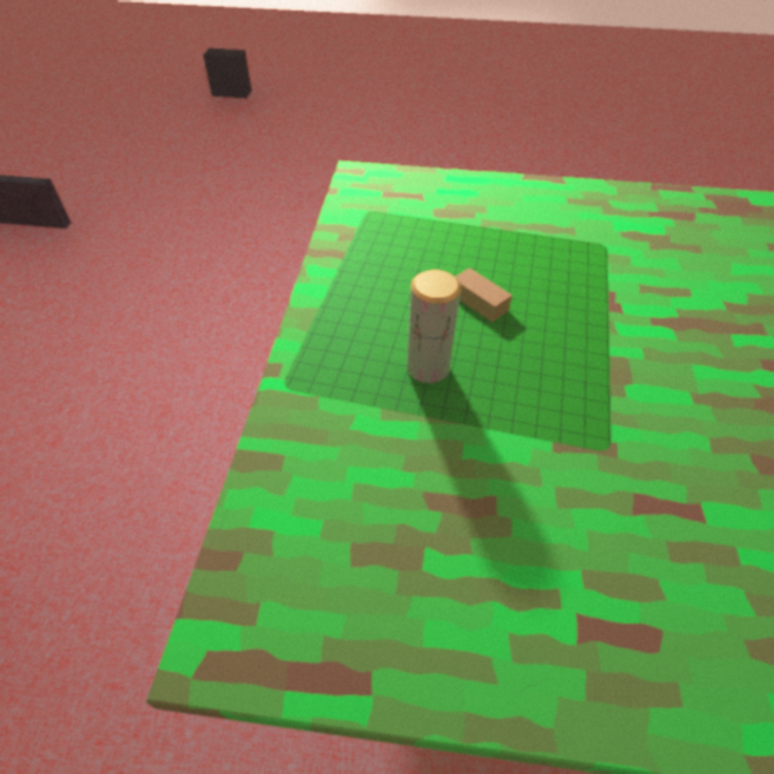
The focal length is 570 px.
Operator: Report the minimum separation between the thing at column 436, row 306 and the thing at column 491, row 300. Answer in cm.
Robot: approximately 9.7 centimetres
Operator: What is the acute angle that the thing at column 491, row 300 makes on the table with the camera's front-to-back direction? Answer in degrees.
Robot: approximately 42°
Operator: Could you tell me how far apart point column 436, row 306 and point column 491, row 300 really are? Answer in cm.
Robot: approximately 18.0 centimetres
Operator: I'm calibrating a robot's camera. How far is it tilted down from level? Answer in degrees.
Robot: approximately 49°
